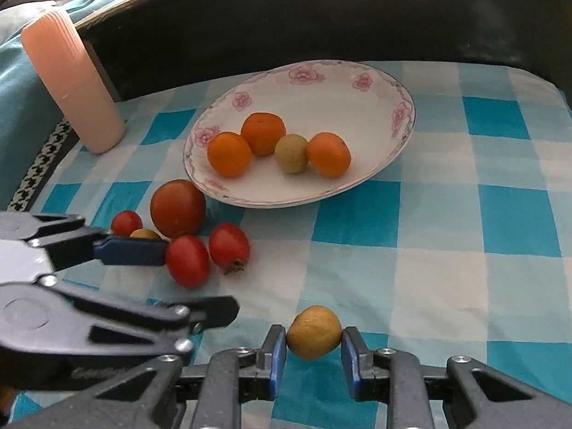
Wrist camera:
The scene depth at the flowered plate is 26.7 centimetres.
The width of the small yellow-brown fruit is 2.4 centimetres.
Relative to the camera, the small yellow-brown fruit sits at a depth of 13.7 centimetres.
The real-world distance between the pink ribbed cup at x=71, y=82 and the flowered plate at x=374, y=86 is approximately 30.6 centimetres.
